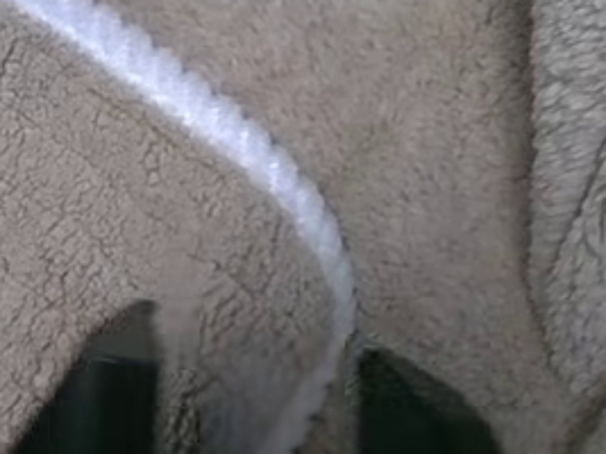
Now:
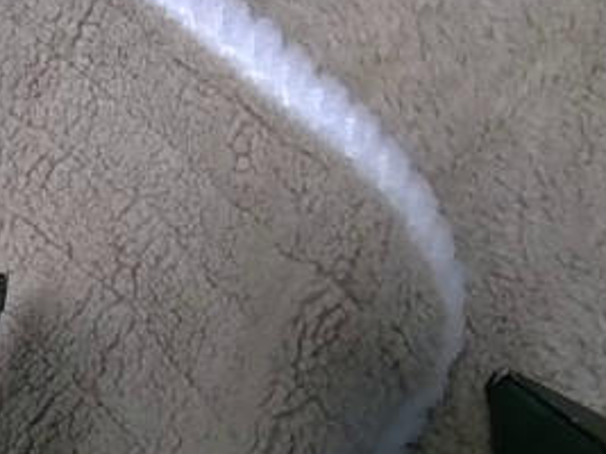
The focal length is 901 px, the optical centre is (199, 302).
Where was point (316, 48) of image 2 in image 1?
[217, 69]
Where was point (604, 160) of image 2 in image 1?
[472, 154]
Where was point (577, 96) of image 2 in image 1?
[447, 98]
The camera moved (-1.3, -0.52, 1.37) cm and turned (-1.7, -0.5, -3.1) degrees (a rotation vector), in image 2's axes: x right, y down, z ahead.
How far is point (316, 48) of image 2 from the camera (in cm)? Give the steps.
Match in image 1: (217, 69)
Lens distortion: small
Corrected for the turn = (217, 69) rotated by (1.7, 0.5, 3.1) degrees = (238, 42)
Disparity in x = 238 − 316 = -78 px
Pixels from centre = 238 − 199 = 39 px
Depth = (focal length × move right − pixels from centre × move ahead) / disparity = (901 × (-1.3) − 39 × 1.37) / (-78) = (-1171.3 − 53.43) / (-78) = -1224.73 / (-78) = 15.7 cm
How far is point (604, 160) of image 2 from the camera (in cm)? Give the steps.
Match in image 1: (472, 154)
Lens distortion: small
Corrected for the turn = (472, 154) rotated by (1.7, 0.5, 3.1) degrees = (490, 141)
Disparity in x = 490 − 604 = -114 px
Pixels from centre = 490 − 199 = 291 px
Depth = (focal length × move right − pixels from centre × move ahead) / disparity = (901 × (-1.3) − 291 × 1.37) / (-114) = (-1171.3 − 398.67) / (-114) = -1569.97 / (-114) = 13.8 cm
